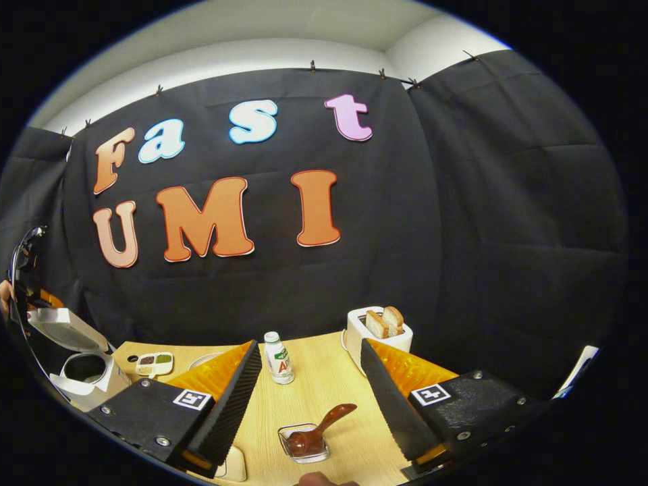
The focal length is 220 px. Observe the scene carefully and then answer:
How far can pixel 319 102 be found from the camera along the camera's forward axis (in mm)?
746

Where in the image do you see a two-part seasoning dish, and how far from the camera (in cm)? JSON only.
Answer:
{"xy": [154, 363], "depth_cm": 48.3}

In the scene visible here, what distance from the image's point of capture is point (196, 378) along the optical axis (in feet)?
0.247

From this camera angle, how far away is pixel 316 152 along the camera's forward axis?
29.83 inches

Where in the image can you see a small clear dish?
[320,456]

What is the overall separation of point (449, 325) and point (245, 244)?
0.966 meters

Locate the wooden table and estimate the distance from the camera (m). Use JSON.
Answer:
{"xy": [311, 378], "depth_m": 0.501}

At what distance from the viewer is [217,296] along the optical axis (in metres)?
0.736

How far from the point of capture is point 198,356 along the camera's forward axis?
604 millimetres

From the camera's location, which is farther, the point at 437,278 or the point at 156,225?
the point at 437,278

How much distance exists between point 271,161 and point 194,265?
0.529 metres

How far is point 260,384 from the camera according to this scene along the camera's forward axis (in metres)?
0.472

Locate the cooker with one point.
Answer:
(85,371)

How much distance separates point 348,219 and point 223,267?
1.671 feet

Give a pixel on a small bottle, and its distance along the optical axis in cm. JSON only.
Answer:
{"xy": [279, 358], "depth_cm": 45.8}

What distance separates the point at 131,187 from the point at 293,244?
765 mm

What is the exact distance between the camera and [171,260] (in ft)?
2.241

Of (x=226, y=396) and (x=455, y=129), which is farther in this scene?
(x=455, y=129)

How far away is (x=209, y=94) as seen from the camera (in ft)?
2.081

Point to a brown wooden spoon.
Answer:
(321, 425)

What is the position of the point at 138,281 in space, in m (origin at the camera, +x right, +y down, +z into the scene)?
(-0.805, 0.190, 0.669)

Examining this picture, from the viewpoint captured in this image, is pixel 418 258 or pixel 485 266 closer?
pixel 485 266

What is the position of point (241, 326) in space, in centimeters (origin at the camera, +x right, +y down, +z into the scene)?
(-32.3, 38.0, 76.4)
